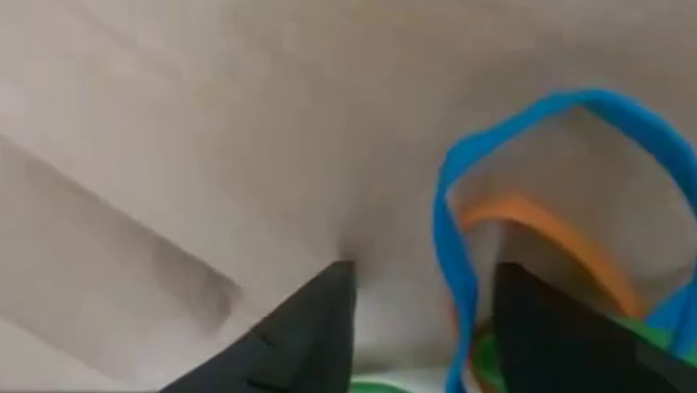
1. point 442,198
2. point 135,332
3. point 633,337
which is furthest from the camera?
point 135,332

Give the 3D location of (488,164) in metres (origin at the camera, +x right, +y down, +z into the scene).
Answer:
(0.024, -0.005, 0.089)

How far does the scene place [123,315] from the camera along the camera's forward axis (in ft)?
0.40

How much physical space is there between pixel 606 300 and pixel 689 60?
43 mm

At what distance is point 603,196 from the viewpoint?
0.288 ft

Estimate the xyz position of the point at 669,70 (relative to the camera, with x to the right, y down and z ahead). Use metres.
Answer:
(0.049, -0.019, 0.078)

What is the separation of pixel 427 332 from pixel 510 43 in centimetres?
5.9

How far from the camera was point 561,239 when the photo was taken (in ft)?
0.30

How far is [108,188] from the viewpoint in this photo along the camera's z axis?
0.10 m

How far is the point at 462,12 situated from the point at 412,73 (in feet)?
0.04

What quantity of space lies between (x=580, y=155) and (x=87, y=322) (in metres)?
0.11

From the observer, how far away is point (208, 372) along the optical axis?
0.06 meters

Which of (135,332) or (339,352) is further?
(135,332)

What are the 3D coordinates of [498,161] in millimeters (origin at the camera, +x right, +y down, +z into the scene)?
(25, -6, 88)

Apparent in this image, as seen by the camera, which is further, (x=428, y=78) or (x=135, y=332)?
(x=135, y=332)

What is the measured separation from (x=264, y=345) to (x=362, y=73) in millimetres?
44

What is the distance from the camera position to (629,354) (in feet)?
0.22

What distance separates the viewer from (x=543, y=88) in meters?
0.08

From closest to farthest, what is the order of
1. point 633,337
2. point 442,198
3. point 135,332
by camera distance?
point 633,337 → point 442,198 → point 135,332

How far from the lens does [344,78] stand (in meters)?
0.09

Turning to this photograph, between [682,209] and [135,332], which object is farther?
[135,332]

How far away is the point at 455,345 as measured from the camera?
0.353 feet
